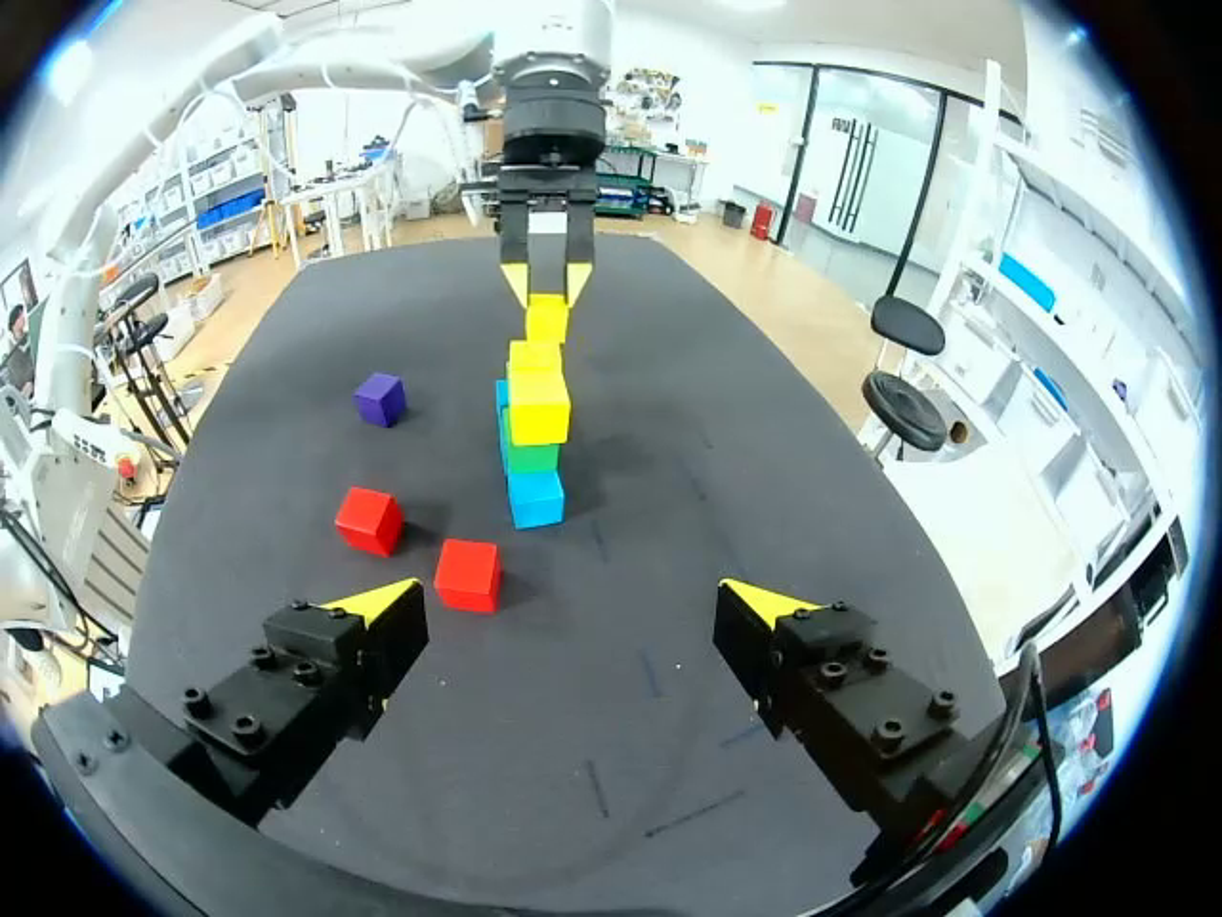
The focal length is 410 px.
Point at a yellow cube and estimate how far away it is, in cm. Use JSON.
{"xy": [541, 405], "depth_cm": 20.5}
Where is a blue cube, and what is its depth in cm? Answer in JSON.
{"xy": [537, 495], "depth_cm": 23.9}
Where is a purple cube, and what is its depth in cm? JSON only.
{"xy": [379, 400], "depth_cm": 28.2}
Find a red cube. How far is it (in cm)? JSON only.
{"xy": [468, 568], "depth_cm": 19.8}
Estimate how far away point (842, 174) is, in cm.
269.6
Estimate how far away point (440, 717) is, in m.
0.164
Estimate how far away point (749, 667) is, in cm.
8.1
